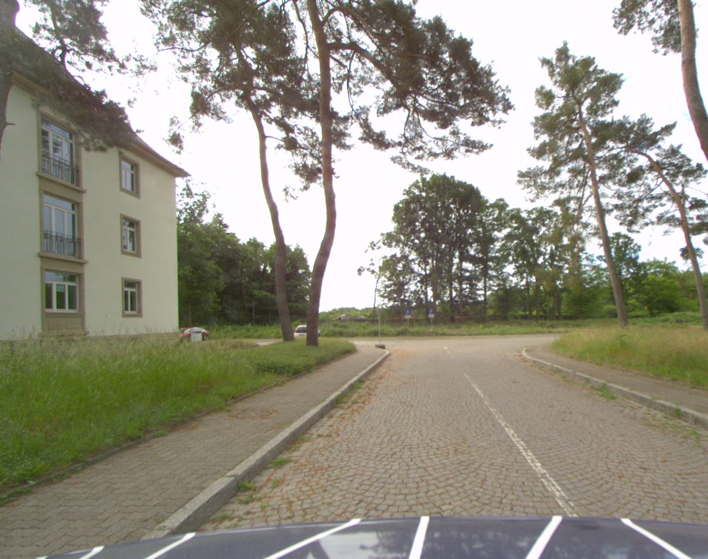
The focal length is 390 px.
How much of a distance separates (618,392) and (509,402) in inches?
104

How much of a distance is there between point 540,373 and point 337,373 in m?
6.52

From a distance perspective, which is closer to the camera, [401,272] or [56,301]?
[56,301]

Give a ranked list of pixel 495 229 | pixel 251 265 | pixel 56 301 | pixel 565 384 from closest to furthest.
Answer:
pixel 565 384 → pixel 56 301 → pixel 495 229 → pixel 251 265

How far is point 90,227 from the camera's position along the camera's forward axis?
75.0ft

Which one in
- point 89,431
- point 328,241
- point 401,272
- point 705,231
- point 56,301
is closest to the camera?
point 89,431

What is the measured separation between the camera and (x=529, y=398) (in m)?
7.83

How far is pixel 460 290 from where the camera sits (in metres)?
69.3

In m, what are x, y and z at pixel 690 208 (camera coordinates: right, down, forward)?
(25.40, -5.50, 25.98)

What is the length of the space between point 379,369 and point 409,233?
62.5 meters

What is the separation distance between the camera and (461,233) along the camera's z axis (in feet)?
223

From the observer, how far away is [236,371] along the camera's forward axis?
33.0 ft

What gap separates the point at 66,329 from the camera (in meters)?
21.0

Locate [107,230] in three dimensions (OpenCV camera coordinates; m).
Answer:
(-12.55, -2.41, 23.93)

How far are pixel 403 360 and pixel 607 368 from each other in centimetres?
825

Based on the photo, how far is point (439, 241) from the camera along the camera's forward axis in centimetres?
6883

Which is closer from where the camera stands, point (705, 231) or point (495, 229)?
point (705, 231)

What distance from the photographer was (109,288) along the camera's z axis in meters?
23.7

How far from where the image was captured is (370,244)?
256 ft

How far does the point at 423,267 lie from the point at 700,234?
5168 cm

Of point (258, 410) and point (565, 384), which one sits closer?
point (258, 410)

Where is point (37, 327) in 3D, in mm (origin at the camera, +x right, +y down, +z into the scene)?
(-13270, 2223, 19688)

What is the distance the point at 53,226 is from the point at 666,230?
37644 millimetres
